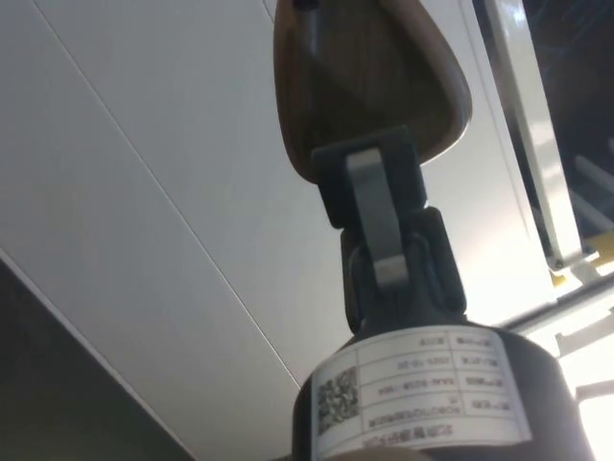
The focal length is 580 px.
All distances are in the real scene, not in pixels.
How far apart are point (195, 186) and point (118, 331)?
490mm

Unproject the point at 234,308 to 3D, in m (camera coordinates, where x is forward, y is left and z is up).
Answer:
(1.642, 0.209, -0.191)

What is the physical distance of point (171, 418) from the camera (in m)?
1.808

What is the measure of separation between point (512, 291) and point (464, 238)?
25.9cm

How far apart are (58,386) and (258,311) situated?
0.542 meters

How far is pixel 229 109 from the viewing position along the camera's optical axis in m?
1.356

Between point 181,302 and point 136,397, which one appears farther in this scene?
point 136,397

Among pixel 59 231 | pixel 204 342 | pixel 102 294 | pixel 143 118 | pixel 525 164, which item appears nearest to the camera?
pixel 143 118

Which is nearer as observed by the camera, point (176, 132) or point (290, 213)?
point (176, 132)

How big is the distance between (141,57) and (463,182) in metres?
0.867

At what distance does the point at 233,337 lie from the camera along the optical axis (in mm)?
1692

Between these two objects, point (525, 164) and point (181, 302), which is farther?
point (525, 164)

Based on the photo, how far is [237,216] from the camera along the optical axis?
149.9cm

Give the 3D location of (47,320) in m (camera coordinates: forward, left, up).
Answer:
(1.538, 0.683, -0.207)

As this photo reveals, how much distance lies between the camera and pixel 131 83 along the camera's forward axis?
1291 mm

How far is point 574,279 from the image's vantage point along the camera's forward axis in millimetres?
2047

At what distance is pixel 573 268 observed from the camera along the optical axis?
202.5 cm

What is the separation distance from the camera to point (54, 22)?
1202mm

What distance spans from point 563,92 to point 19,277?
2213 millimetres

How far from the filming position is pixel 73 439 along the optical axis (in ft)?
4.660

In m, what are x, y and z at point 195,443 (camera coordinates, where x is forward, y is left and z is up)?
(1.883, 0.364, -0.648)

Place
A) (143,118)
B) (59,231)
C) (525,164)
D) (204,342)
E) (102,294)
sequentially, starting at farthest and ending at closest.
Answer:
(525,164)
(204,342)
(102,294)
(59,231)
(143,118)

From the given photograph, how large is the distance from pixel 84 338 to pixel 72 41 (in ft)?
2.602
